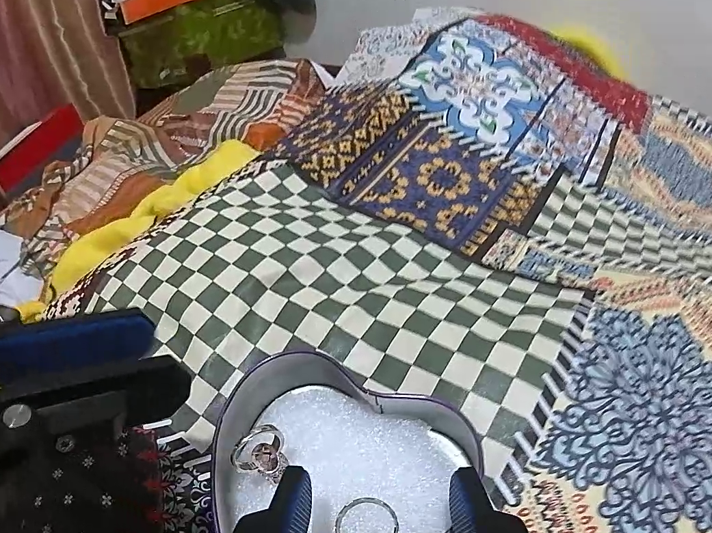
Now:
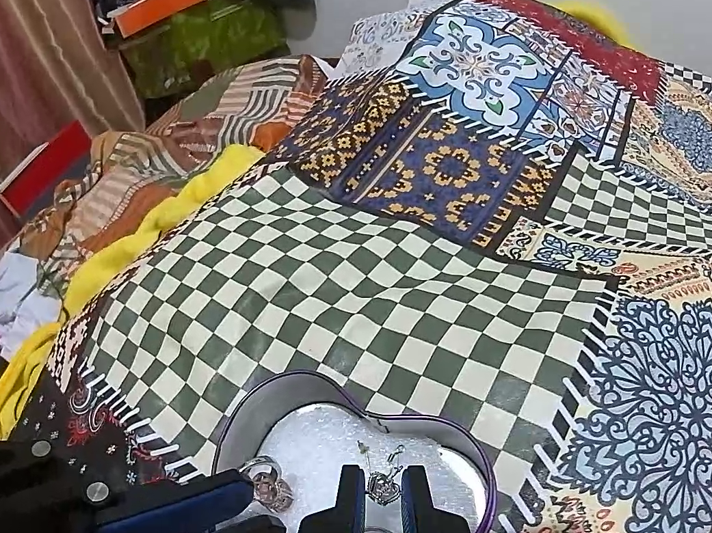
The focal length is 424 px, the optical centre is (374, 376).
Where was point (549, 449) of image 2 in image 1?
[529, 437]
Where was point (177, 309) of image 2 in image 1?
[177, 289]
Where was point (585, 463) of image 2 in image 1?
[561, 451]
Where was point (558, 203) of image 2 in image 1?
[541, 220]
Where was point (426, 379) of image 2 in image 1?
[416, 369]
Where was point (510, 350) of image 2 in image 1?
[495, 347]
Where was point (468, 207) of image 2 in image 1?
[458, 217]
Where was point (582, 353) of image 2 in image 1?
[560, 354]
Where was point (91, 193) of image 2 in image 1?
[81, 176]
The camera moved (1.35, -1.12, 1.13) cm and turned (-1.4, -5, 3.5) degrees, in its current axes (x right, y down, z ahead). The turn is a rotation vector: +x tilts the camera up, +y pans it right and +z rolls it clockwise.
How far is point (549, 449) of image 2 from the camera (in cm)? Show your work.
In image 1: (529, 437)
Lens distortion: too large to triangulate
Depth by eye ≈ 15.3 cm
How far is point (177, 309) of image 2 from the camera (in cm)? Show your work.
In image 1: (177, 289)
Lens distortion: too large to triangulate
Depth by eye ≈ 21.1 cm
